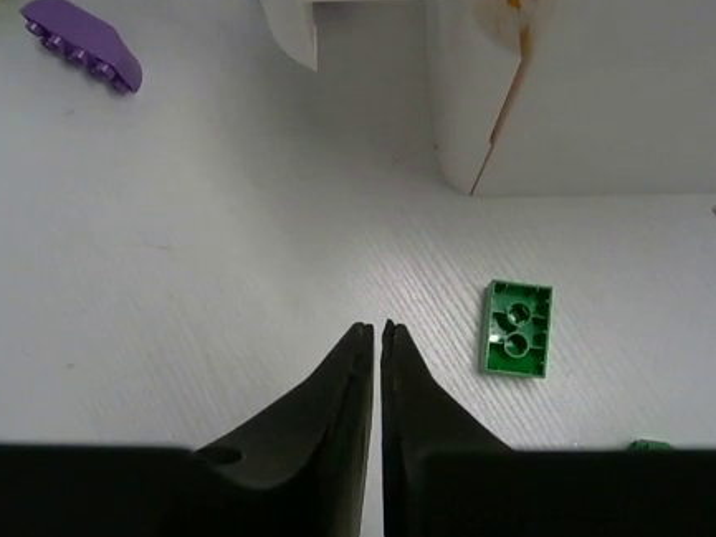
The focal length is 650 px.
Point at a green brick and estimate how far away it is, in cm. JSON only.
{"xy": [518, 329], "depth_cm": 33.9}
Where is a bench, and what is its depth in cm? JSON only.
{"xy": [124, 291], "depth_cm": 34.9}
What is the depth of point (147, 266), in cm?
35.3
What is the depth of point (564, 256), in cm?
36.3
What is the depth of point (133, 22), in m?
0.38
